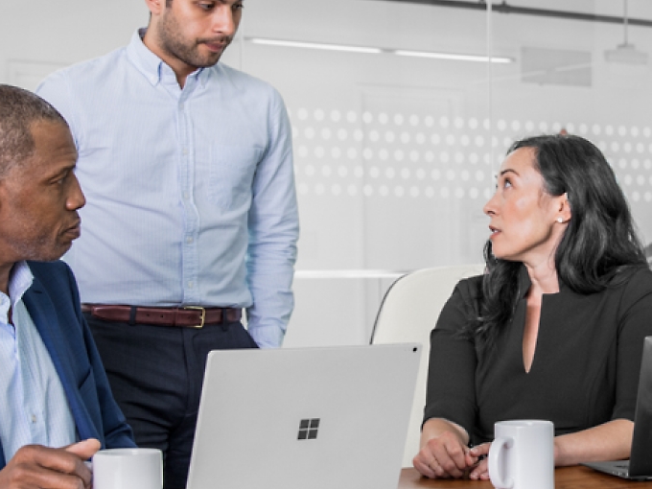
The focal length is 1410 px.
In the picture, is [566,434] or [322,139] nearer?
[566,434]

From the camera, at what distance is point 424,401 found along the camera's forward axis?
2692mm

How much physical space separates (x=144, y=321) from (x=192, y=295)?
13cm

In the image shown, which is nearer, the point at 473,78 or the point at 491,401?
the point at 491,401

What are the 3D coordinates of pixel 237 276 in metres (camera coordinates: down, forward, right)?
(0.07, 2.98, -0.19)

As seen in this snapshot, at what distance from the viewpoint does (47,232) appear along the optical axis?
1.90 meters

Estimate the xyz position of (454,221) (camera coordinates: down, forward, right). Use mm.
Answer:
(-90, 5394, 488)

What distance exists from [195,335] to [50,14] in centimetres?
204

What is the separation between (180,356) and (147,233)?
27 centimetres

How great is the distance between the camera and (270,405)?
1625 mm

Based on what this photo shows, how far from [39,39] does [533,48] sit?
2.05 metres

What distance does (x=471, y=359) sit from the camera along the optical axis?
8.30 ft

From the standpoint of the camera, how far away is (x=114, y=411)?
2165mm

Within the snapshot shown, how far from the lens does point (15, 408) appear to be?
1.90 metres

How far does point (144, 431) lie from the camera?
9.00 feet

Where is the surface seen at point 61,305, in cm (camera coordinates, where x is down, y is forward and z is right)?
(9, 206, -39)

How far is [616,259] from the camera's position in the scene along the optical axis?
2.56 m

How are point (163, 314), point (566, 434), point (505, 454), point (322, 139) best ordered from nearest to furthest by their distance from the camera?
point (505, 454), point (566, 434), point (163, 314), point (322, 139)

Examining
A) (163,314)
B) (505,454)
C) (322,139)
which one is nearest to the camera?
(505,454)

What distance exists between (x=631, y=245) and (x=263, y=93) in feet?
2.98

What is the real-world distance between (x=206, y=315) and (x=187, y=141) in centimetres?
37

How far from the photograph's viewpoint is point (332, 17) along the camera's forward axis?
201 inches

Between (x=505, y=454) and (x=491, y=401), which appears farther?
(x=491, y=401)
